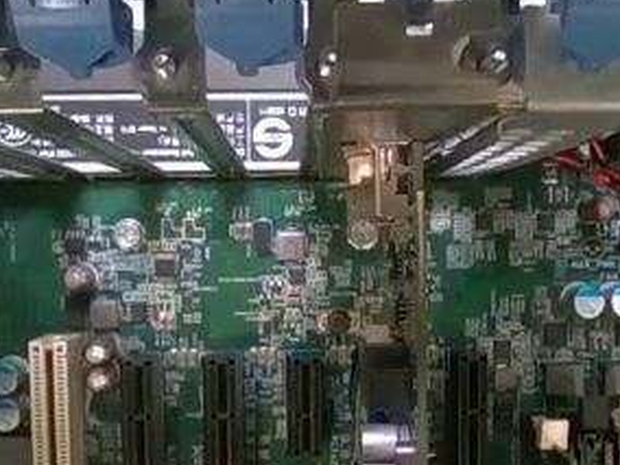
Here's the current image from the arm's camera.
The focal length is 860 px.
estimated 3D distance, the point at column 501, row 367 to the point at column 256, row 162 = 8.0 centimeters
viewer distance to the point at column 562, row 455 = 21.0 centimeters
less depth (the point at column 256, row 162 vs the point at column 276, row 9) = the point at column 276, row 9
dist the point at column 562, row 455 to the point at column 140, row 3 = 15.8 centimeters
